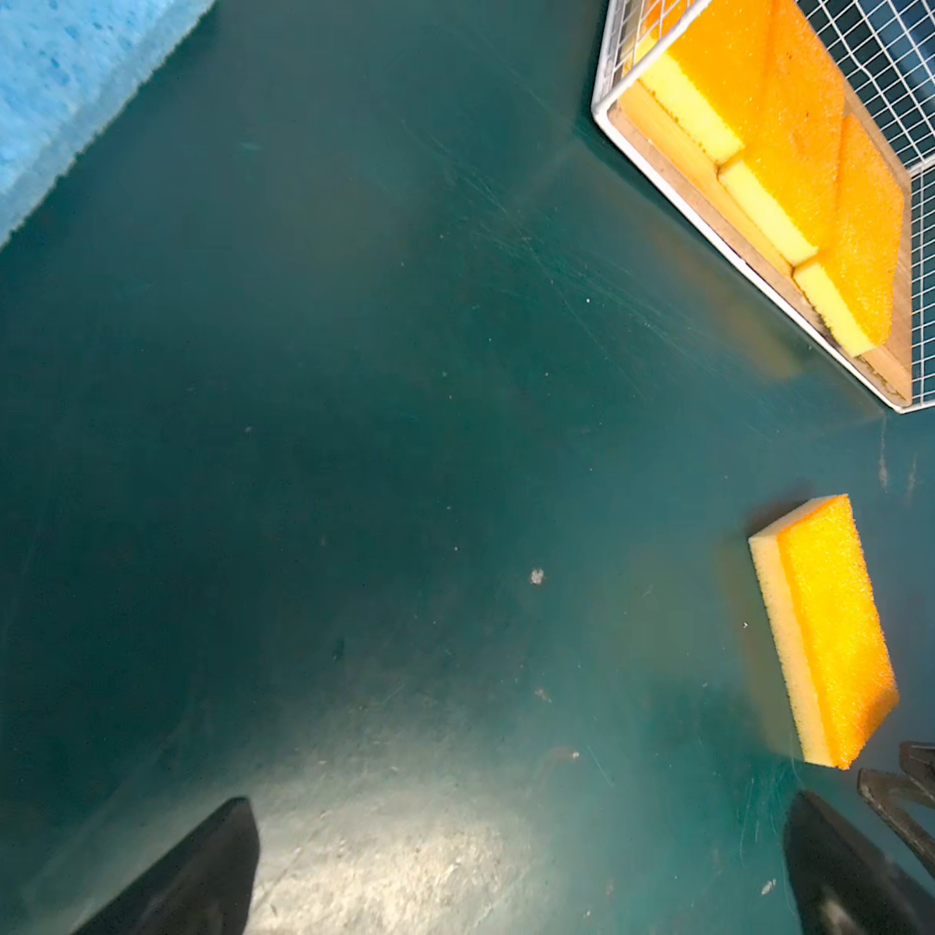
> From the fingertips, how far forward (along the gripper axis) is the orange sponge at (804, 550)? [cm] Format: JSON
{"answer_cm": 15.0}
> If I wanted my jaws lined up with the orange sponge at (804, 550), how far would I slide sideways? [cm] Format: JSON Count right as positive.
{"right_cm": 13.5}
